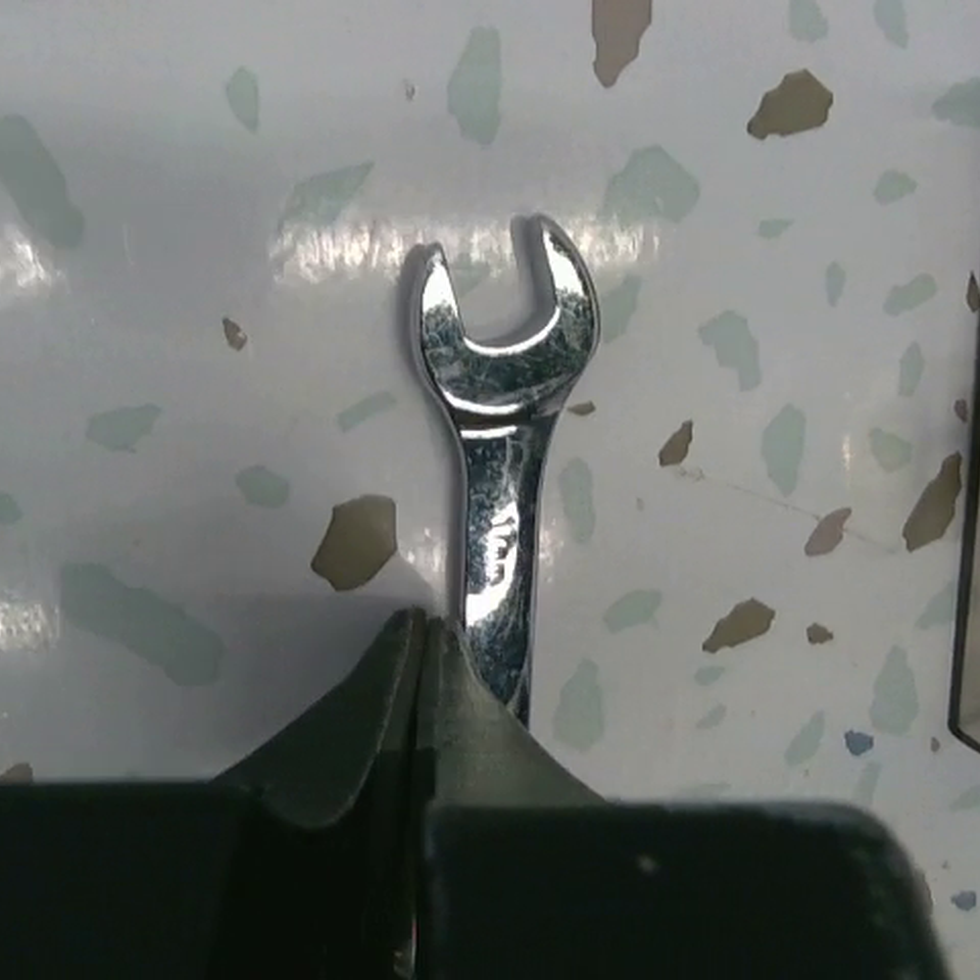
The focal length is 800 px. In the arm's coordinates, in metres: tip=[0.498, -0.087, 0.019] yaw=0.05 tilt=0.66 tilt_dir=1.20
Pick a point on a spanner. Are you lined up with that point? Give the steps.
Spanner: at (505, 393)
Spot straight below the gripper: (420, 618)
Offset right in the picture ≈ 0.014 m
Offset up in the picture ≈ 0.043 m
Picture right, in the arm's axes = (cos(yaw), sin(yaw)) = (cos(0.05), sin(0.05)) = (0.999, 0.050)
Picture up, in the arm's axes = (-sin(yaw), cos(yaw)) = (-0.050, 0.999)
Move = offset right * picture right + offset up * picture up = 0.014 * (0.999, 0.050) + 0.043 * (-0.050, 0.999) = (0.012, 0.044) m
Target = tip + move = (0.498, -0.087) + (0.012, 0.044) = (0.510, -0.043) m
Distance to move = sqrt(0.012^2 + 0.044^2) = 0.046 m
Lined up (within 0.02 m)? 0.046 >= 0.02, so no
